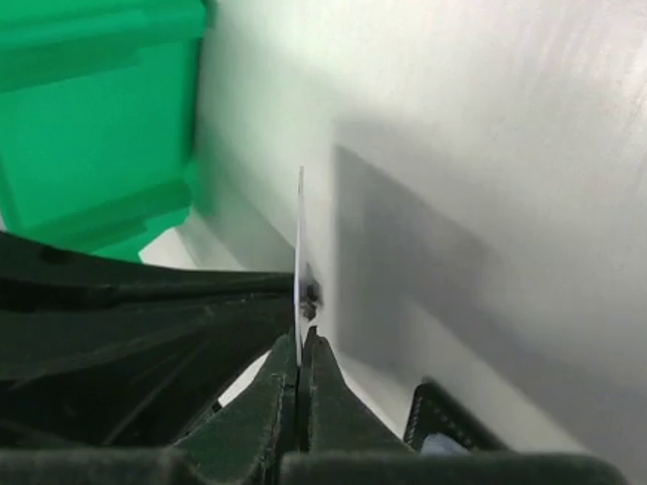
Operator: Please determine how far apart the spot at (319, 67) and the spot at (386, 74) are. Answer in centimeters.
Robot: 2.7
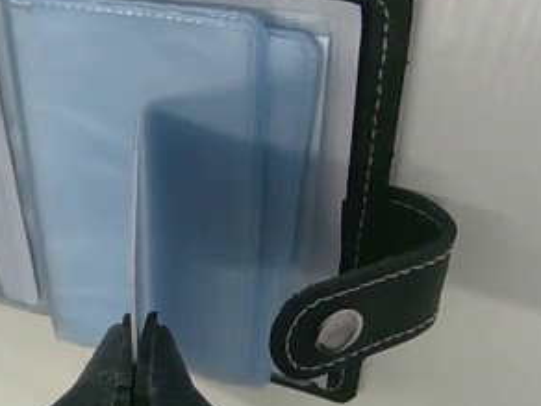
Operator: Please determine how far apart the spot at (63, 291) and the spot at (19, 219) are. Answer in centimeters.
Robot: 2.2
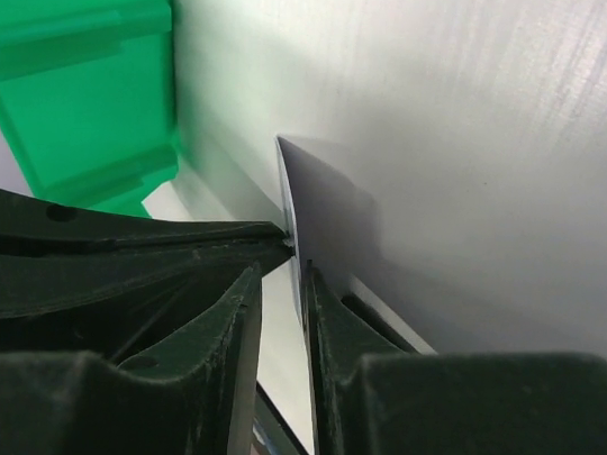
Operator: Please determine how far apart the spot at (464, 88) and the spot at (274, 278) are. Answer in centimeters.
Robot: 14.4
